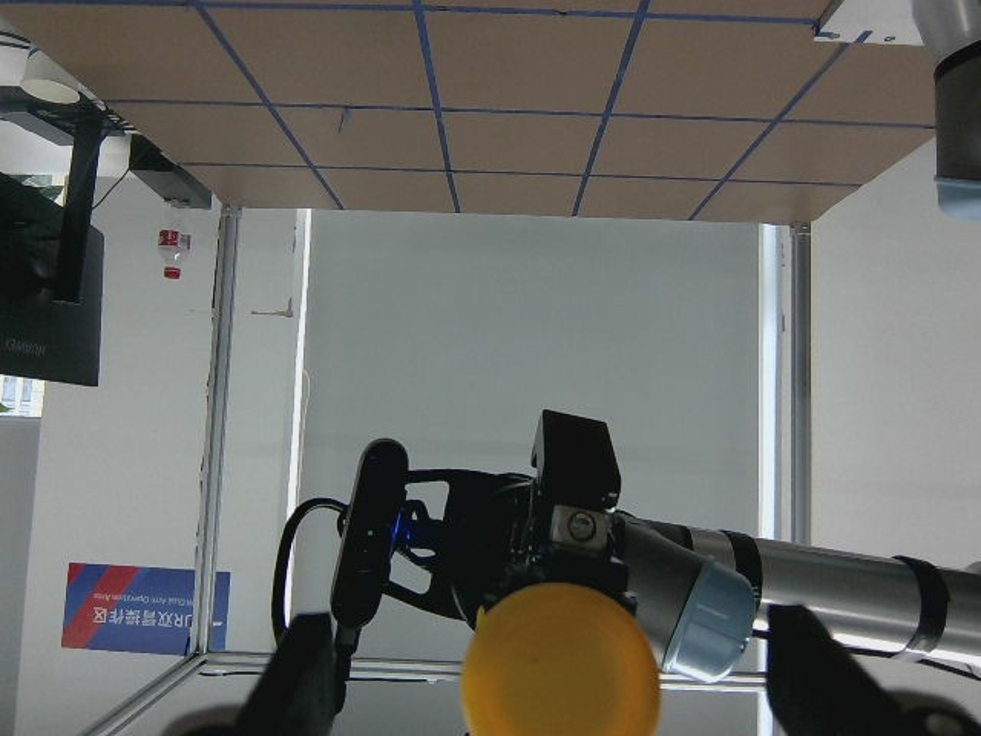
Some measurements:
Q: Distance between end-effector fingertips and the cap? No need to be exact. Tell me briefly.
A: The distance separating the cap from the fingertips is 5 cm.
